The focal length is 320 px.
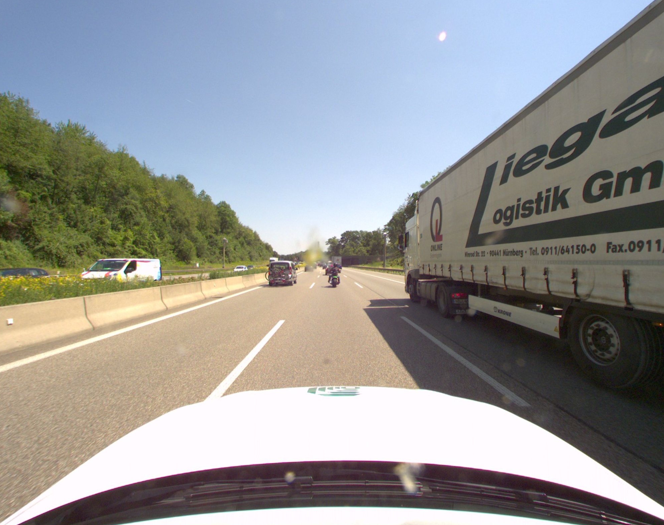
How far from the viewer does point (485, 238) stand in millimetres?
6601

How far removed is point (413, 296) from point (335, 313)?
4116 millimetres

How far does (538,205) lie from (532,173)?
52 cm

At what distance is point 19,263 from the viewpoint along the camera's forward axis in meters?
33.7

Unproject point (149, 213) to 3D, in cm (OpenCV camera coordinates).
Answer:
(-3989, -1061, 7097)

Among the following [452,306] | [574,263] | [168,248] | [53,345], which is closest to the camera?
[574,263]

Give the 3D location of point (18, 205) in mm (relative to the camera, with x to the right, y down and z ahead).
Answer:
(-35803, -6387, 36889)

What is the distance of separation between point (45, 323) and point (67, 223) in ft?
177

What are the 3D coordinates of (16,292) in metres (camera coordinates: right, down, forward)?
(-6.61, 0.64, 6.78)

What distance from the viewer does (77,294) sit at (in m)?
8.32

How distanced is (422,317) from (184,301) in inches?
354

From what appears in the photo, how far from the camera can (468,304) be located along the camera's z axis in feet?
26.8

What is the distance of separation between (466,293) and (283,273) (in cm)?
1528

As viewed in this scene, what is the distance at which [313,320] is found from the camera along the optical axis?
8791mm

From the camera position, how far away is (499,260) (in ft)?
20.0

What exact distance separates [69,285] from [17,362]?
3.34 m

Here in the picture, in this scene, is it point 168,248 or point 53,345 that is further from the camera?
point 168,248

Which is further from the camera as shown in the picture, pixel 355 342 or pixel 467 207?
pixel 467 207

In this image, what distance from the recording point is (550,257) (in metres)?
4.61

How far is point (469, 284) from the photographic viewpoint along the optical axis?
8.58 m

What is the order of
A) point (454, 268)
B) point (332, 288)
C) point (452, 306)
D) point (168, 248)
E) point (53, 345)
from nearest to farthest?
point (53, 345), point (454, 268), point (452, 306), point (332, 288), point (168, 248)

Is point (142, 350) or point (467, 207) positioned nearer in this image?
point (142, 350)

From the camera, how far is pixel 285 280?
72.7 feet
